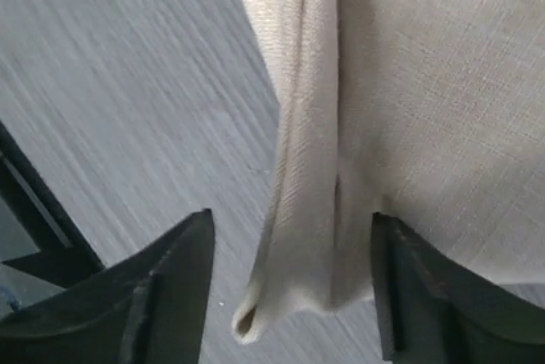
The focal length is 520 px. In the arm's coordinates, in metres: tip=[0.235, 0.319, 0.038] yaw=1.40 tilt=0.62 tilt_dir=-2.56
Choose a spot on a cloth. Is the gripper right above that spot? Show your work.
Cloth: at (490, 24)
Going straight down, the gripper lands at: (330, 189)
Error right in the picture ≈ 0.042 m
Error up in the picture ≈ 0.057 m
Picture right, in the arm's axes = (cos(yaw), sin(yaw)) = (cos(1.40), sin(1.40)) = (0.170, 0.985)
Picture up, in the arm's axes = (-sin(yaw), cos(yaw)) = (-0.985, 0.170)
Move = error right × picture right + error up × picture up = 0.042 × (0.170, 0.985) + 0.057 × (-0.985, 0.170) = (-0.049, 0.051) m
New position = tip + move = (0.235, 0.319) + (-0.049, 0.051) = (0.186, 0.370) m
Distance to move = √((-0.049)² + 0.051²) = 0.071 m
Lined up (within 0.02 m)? 0.071 ≥ 0.02, so no
